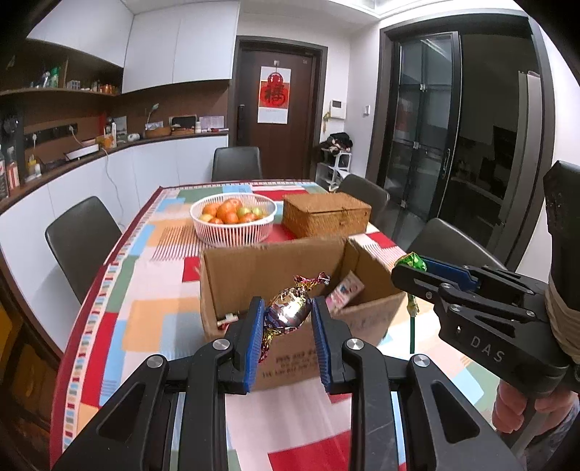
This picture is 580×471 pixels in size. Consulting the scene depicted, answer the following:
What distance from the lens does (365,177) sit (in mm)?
1937

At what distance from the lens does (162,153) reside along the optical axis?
1594mm

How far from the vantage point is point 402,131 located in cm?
149.6

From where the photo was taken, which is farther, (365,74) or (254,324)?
(365,74)

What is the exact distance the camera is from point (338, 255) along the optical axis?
14.27 inches

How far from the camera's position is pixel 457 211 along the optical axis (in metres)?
2.44

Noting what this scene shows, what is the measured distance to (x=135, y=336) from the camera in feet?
0.99

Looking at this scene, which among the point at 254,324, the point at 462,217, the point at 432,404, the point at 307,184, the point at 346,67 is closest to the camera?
the point at 432,404

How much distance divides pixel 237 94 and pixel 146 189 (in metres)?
1.32

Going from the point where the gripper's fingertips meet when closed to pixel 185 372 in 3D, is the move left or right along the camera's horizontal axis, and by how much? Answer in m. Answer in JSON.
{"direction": "left", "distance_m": 0.038}

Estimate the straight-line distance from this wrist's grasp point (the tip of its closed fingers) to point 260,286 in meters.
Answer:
0.22

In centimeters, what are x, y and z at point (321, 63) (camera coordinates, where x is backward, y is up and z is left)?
(-174.5, 194.0, -36.1)

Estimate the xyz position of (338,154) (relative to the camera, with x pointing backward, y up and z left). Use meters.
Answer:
(-2.039, 0.913, -0.508)

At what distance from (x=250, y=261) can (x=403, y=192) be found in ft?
5.73

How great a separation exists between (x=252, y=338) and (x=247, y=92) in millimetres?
2497

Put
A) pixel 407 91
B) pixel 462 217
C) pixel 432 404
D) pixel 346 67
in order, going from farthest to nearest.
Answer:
pixel 462 217, pixel 346 67, pixel 407 91, pixel 432 404

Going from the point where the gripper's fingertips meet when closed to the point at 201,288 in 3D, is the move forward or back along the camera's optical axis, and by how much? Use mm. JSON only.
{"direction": "forward", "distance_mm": 92}

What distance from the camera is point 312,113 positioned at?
2.16 m

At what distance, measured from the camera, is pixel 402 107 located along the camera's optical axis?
4.648ft

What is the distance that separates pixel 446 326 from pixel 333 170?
7.381 ft

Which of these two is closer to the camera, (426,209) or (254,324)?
(254,324)

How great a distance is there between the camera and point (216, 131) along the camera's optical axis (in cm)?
173.0

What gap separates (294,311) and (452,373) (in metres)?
0.38

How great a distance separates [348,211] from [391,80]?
67.76 inches

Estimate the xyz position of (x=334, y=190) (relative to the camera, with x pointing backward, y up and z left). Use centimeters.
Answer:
(-210.7, 55.2, -46.3)

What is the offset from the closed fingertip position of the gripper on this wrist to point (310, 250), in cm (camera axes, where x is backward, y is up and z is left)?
(-20.8, 2.9, -3.5)

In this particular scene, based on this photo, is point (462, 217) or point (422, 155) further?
point (462, 217)
